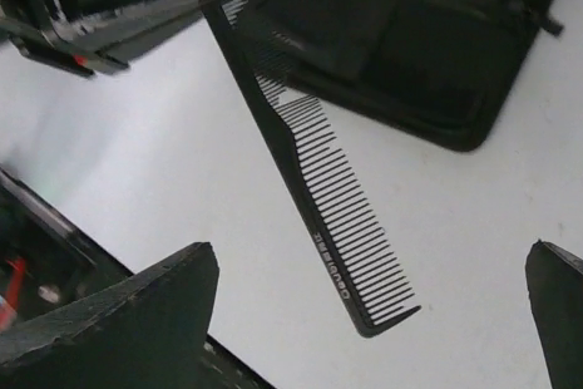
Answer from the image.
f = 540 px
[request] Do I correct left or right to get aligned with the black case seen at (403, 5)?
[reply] right
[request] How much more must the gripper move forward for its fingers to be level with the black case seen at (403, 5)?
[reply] 10.4 inches
